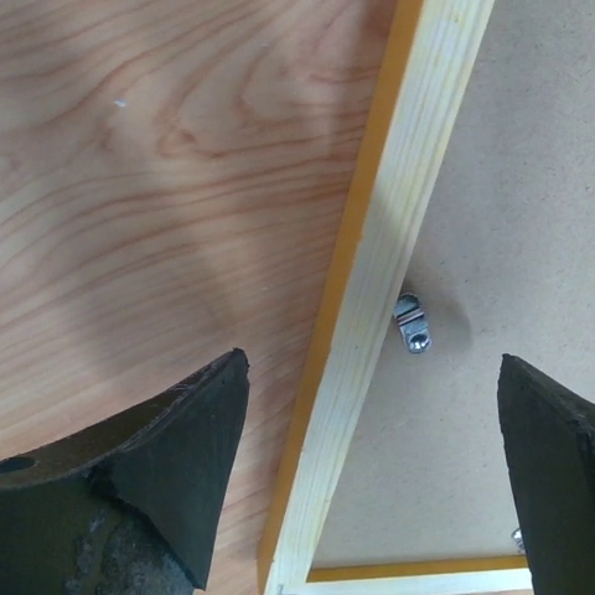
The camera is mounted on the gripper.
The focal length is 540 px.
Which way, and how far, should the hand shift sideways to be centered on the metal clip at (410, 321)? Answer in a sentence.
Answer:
Lining my fingers up with the metal clip at (410, 321) takes a sideways move of 11 millimetres right.
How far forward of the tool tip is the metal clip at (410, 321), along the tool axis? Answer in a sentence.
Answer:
The fingertips would come level with the metal clip at (410, 321) after a forward move of 11 millimetres.
